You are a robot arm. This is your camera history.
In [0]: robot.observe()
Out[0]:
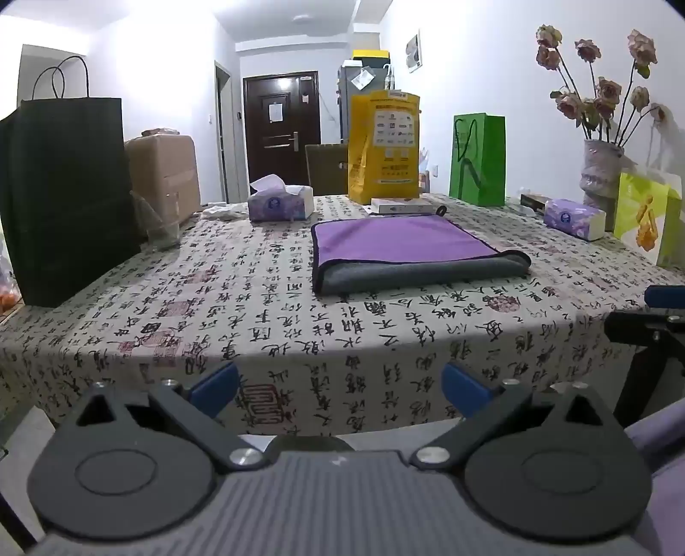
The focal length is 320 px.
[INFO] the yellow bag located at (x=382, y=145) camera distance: 75 cm
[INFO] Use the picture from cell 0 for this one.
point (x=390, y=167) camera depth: 79 cm
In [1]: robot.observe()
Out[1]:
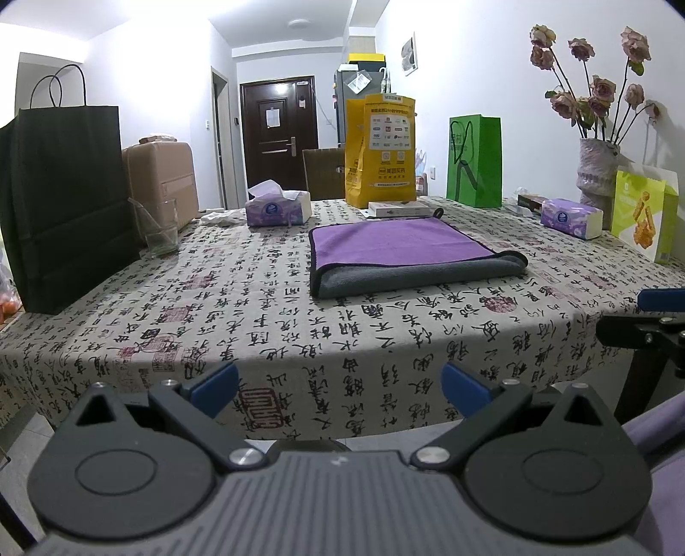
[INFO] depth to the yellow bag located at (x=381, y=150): 76 cm
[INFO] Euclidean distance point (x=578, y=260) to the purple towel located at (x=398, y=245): 32 cm
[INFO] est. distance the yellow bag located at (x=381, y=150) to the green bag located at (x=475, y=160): 28 cm
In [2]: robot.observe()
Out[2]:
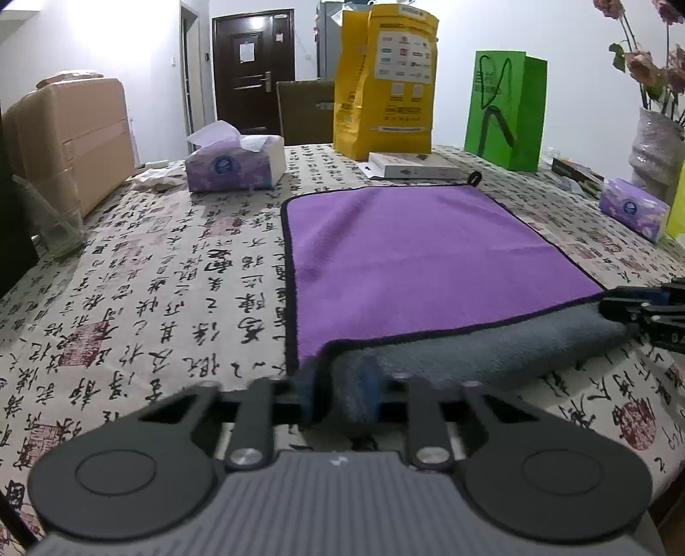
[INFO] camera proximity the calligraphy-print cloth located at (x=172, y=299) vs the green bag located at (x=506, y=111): the calligraphy-print cloth
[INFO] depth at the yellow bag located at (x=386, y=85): 47 cm
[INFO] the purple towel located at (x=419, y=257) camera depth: 27 cm
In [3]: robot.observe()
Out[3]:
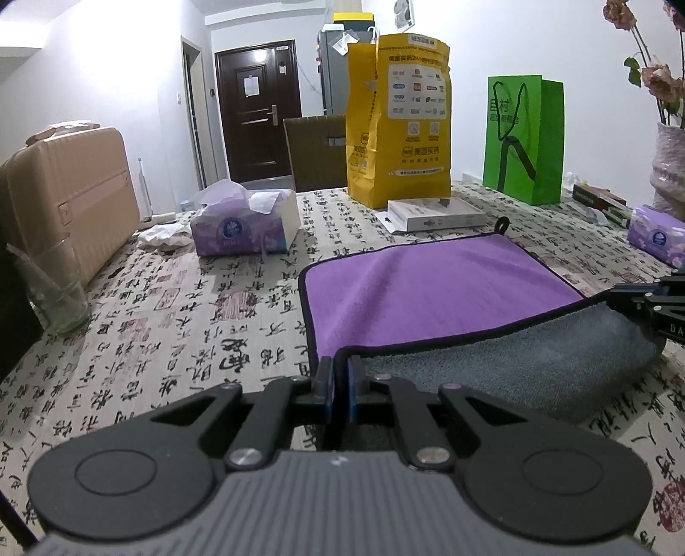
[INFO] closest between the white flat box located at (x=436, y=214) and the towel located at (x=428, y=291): the towel
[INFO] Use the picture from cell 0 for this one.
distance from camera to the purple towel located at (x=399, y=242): 51 cm
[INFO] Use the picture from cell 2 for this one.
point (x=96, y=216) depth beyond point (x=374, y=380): 30 cm
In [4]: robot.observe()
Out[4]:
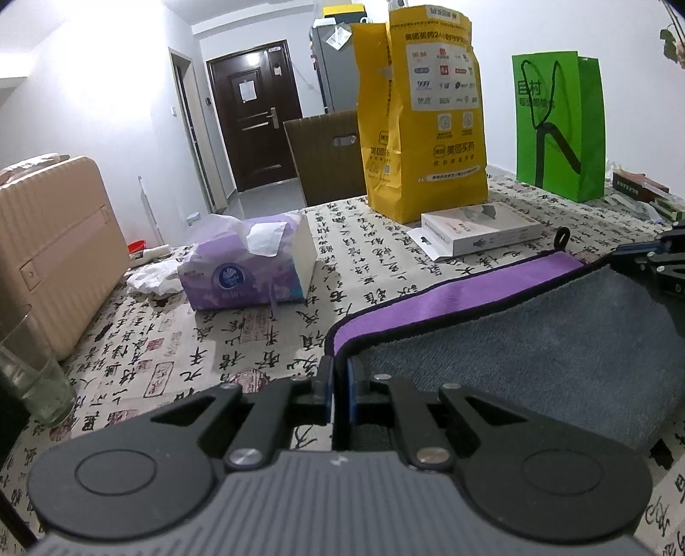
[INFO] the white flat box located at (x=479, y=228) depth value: 34 cm
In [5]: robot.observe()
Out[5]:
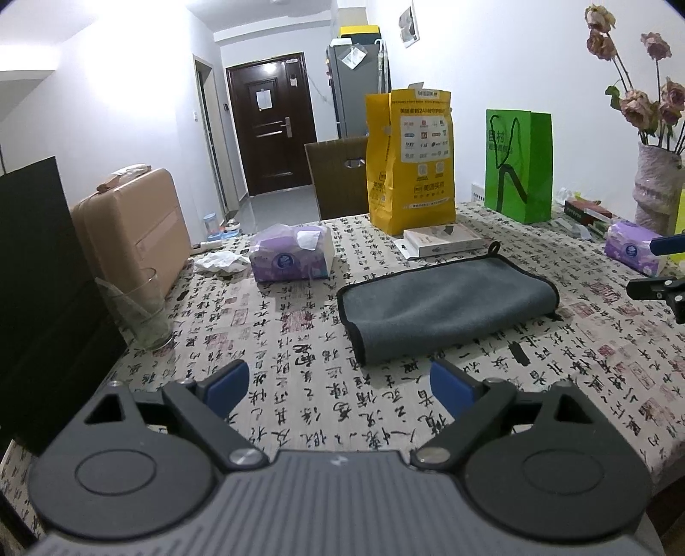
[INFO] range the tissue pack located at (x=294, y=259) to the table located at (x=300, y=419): 29 cm
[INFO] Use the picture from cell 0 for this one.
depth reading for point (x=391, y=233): 56 cm
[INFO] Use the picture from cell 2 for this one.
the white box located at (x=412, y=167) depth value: 46 cm
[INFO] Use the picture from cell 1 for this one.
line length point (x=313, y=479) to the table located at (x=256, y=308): 31 cm
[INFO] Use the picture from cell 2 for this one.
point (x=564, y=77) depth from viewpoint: 69 cm
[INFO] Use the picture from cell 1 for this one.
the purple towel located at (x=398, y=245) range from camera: 51 cm
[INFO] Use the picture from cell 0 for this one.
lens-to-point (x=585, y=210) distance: 53 cm
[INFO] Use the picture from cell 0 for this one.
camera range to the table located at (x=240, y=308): 34 cm
